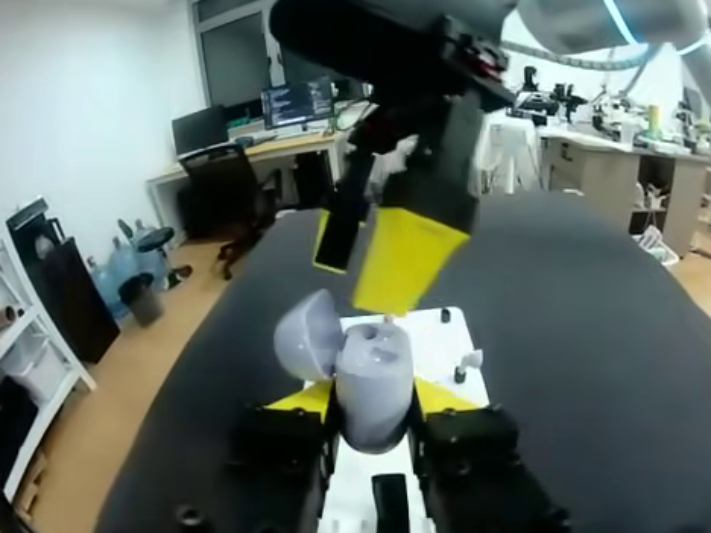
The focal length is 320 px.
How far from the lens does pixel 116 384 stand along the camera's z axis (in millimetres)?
1275

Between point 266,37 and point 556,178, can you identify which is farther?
point 266,37

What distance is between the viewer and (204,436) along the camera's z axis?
241mm

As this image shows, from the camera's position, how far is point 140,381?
129.5cm

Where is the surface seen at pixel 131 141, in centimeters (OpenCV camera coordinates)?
(-187.2, -100.6, 201.9)

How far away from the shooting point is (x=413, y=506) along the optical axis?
0.165 m

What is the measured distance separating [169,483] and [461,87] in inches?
13.27

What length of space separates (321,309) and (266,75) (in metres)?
3.188

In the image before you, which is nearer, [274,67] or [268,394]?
[268,394]

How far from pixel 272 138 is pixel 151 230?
3.975ft

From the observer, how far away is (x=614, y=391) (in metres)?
0.198

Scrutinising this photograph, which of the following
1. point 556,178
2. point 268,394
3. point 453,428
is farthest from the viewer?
point 556,178

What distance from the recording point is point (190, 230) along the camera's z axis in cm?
282.4

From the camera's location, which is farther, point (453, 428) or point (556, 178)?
point (556, 178)

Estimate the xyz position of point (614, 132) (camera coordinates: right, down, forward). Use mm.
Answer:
(1428, -740, 1221)

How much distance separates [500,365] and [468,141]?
0.776ft

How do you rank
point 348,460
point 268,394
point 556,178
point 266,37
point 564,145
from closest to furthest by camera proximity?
point 348,460, point 268,394, point 564,145, point 556,178, point 266,37

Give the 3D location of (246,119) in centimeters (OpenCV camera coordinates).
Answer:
(-107.7, -142.6, 276.1)

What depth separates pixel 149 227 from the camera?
221.9 centimetres

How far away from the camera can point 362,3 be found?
0.355ft

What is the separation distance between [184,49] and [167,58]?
0.287 metres

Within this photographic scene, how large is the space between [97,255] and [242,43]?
230.3cm

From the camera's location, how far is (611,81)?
1.696 metres
